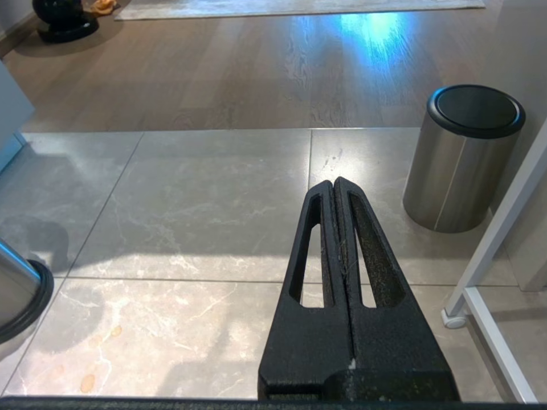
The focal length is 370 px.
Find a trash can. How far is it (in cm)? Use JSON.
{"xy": [476, 117], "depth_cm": 78.0}
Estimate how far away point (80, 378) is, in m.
0.744
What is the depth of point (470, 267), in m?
0.623
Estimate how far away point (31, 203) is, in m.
1.074
